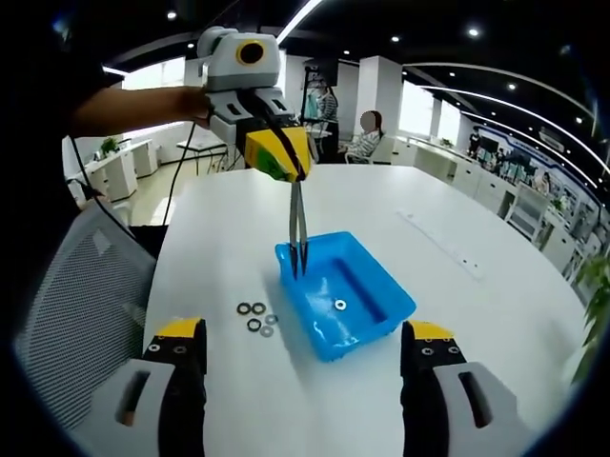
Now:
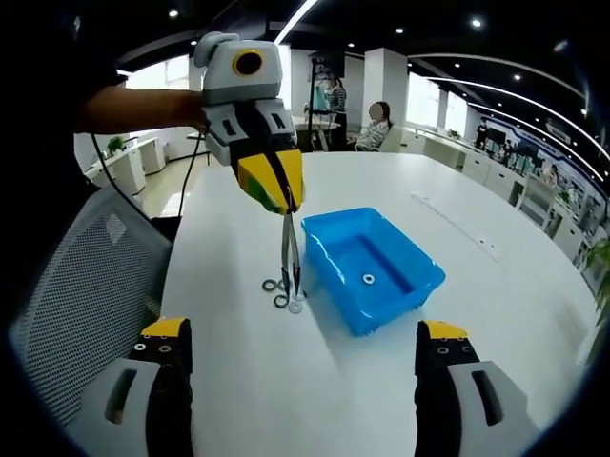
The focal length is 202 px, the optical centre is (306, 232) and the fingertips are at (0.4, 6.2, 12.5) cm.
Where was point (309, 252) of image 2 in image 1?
[283, 276]
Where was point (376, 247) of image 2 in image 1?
[351, 271]
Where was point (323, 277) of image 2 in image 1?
[295, 302]
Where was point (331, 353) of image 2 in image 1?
[299, 376]
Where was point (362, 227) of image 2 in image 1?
[338, 250]
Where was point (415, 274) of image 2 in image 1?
[387, 302]
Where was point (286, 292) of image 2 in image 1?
[259, 315]
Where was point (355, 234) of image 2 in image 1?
[330, 258]
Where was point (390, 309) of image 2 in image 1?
[359, 338]
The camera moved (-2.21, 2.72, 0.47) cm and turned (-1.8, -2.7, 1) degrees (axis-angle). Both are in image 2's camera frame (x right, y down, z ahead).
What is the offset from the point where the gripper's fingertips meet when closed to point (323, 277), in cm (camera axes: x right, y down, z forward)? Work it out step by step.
Same point in image 1: (295, 302)
Lens distortion: too large to triangulate
Depth ≈ 24.4 cm
Right of the camera = (x - centre x) · depth / focal length = (323 - 306) · 24.4 / 202 = 2.1 cm
Down from the camera = (y - centre y) · depth / focal length = (277 - 232) · 24.4 / 202 = 5.4 cm
From the fingertips = (right, down, depth) - fingertips = (2.1, 5.4, 24.4) - (0.4, 6.2, 12.5) = (1.7, -0.8, 11.9) cm
Between the fingers? no
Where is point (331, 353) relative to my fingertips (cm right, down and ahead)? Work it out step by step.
Same point in image 1: (299, 376)
Lens distortion: too large to triangulate
Depth ≈ 17.4 cm
Right of the camera ≈ 2.4 cm
Down from the camera ≈ 12.0 cm
From the fingertips = (right, down, depth) - fingertips = (2.4, 12.0, 17.4) - (0.4, 6.2, 12.5) = (2.0, 5.8, 4.9) cm
Between the fingers? no
